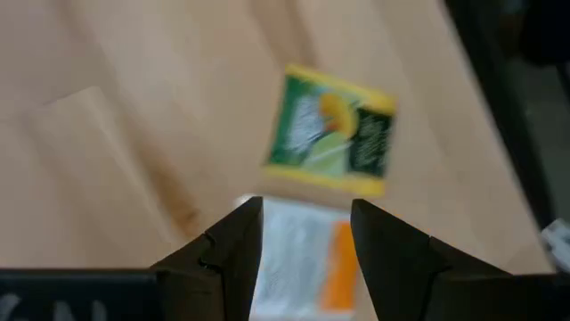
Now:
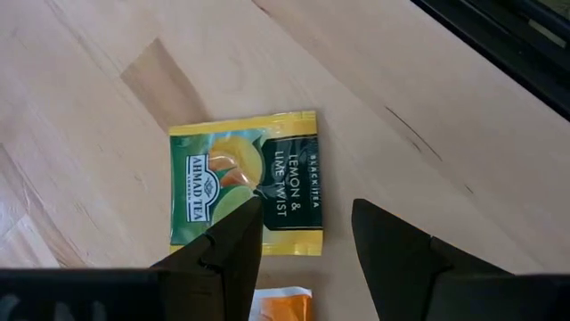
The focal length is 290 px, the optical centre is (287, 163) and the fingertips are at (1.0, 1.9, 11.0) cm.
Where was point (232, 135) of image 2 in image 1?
[337, 93]
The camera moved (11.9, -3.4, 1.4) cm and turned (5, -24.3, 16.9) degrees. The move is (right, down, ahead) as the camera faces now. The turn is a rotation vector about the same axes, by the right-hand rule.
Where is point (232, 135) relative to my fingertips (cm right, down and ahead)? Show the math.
In image 1: (337, 93)
Lens distortion: small
Without the rotation = (337, 93) rotated by (-5, 24.3, -16.9) degrees = (454, 77)
Parallax in x = 454 - 232 = 222 px
Pixels from centre = 454 - 287 = 167 px
Depth = (focal length · move right - pixels from centre · move ahead) / parallax = (290 · 11.9 - 167 · 1.4) / 222 = (3451 - 233.8) / 222 = 3217.2 / 222 = 14.5 cm
Right of the camera = (x - centre x) · depth / focal length = (232 - 287) · 14.5 / 290 = -2.8 cm
Down from the camera = (y - centre y) · depth / focal length = (135 - 163) · 14.5 / 290 = -1.4 cm
Offset = (right, down, depth) - fingertips = (-2.8, -1.4, 14.5) - (1.0, 1.9, 11.0) = (-3.8, -3.3, 3.5) cm
Is that point where the fingertips would close? no
